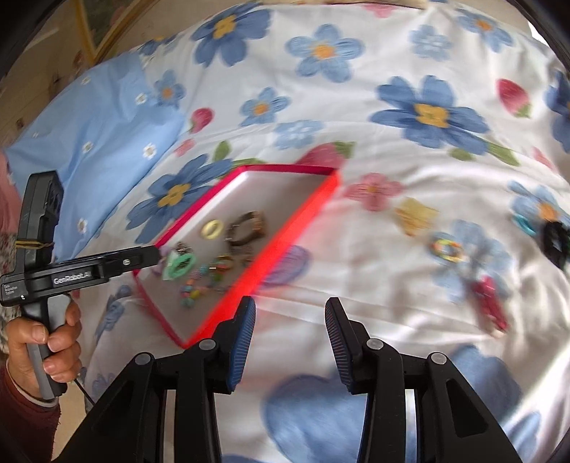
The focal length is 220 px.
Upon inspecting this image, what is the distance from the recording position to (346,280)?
0.665 feet

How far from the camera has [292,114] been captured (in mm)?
502

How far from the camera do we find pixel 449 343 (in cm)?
12.4

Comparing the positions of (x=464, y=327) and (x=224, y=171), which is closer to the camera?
(x=464, y=327)

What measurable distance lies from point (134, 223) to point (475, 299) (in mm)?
609

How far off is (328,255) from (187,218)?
0.840 ft

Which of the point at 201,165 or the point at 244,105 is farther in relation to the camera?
the point at 244,105

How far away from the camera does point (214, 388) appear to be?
0.200ft

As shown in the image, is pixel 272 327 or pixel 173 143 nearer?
pixel 272 327

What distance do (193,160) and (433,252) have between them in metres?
0.572

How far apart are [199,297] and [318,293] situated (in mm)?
138

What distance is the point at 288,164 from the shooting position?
1.162 feet

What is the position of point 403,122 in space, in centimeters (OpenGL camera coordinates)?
(25.1, 23.9, -38.9)

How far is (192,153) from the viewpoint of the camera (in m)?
0.570

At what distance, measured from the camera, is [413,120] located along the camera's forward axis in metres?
0.384

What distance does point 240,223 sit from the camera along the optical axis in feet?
1.047

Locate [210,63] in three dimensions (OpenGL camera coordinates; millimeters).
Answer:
(-223, 510, -502)
